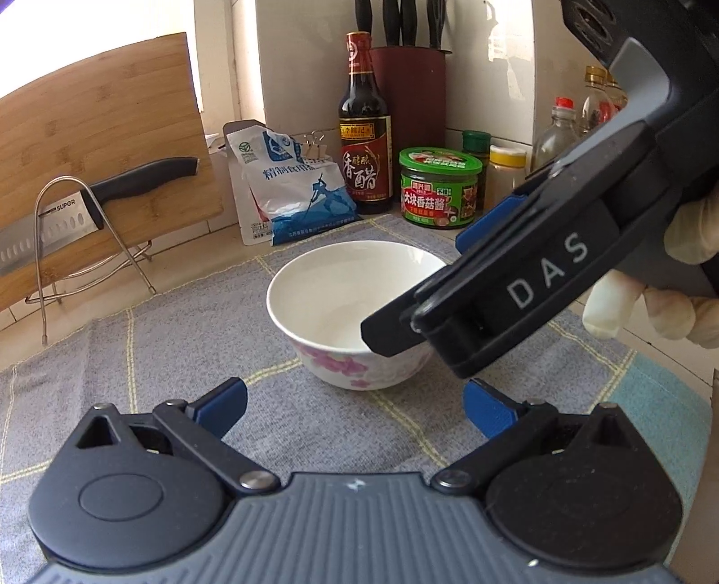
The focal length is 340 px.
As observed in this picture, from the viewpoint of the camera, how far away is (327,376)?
179 mm

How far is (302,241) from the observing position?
1.199ft

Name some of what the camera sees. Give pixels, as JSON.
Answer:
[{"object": "pale glove", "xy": [669, 314]}]

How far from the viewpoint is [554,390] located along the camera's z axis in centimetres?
18.1

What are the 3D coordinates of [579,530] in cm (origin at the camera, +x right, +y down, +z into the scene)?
(3.7, 3.8, 3.6)

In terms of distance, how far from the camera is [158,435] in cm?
8.2

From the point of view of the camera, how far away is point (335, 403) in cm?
19.3

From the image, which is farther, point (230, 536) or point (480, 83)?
point (480, 83)

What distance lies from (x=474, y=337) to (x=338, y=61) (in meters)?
0.507

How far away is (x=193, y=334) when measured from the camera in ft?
0.817

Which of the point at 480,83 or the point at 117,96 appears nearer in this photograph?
the point at 117,96

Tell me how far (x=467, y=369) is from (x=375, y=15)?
0.562 metres

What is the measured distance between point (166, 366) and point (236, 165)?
26.9 centimetres

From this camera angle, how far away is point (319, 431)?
176mm

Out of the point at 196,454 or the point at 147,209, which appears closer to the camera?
the point at 196,454

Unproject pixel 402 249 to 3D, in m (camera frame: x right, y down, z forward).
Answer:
(0.033, -0.037, 0.232)

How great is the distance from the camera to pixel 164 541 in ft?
0.119

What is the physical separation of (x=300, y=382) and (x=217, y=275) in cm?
17.6
